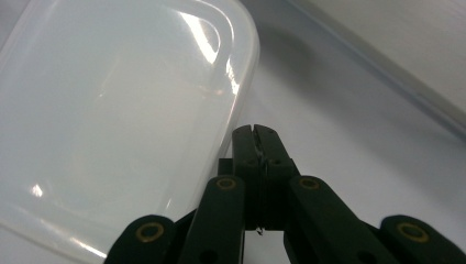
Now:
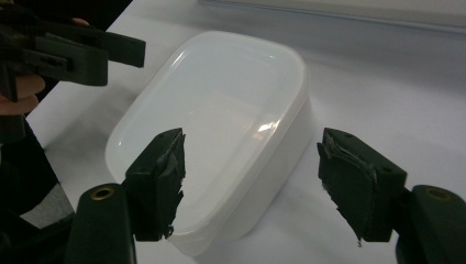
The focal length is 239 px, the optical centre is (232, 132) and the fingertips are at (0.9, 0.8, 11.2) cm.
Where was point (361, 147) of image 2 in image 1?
[165, 224]
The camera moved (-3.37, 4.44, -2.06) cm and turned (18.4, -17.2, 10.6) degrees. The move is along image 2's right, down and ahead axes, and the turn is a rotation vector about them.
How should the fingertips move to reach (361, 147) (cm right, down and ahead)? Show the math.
In image 1: (165, 224)
Lens distortion: small
Without the rotation = (165, 224) rotated by (-18.4, 17.2, -10.6) degrees = (262, 330)
Disparity in y = 330 - 147 = 183 px
Pixels from centre = 330 - 132 = 198 px
Depth = (focal length * move down - pixels from centre * move ahead) / disparity = (239 * 4.44 - 198 * (-2.06)) / 183 = (1061.16 - (-407.88)) / 183 = 1469.04 / 183 = 8.0 cm
Right of the camera = (x - centre x) * depth / focal length = (361 - 232) * 8.0 / 239 = 4.3 cm
Down from the camera = (y - centre y) * depth / focal length = (147 - 132) * 8.0 / 239 = 0.5 cm
From the fingertips = (right, down, depth) - fingertips = (4.3, 0.5, 8.0) - (0.9, 0.8, 11.2) = (3.4, -0.3, -3.2) cm
Between the fingers? maybe
